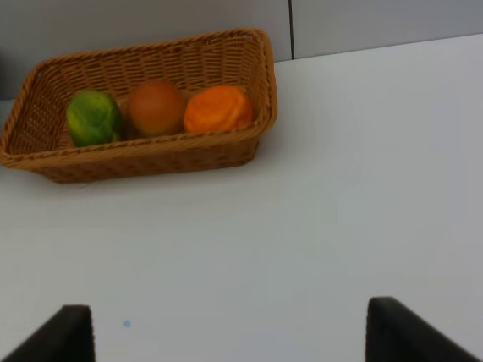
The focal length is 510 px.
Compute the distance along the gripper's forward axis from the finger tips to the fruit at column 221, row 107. 0.413 metres
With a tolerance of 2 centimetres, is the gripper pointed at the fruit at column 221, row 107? No
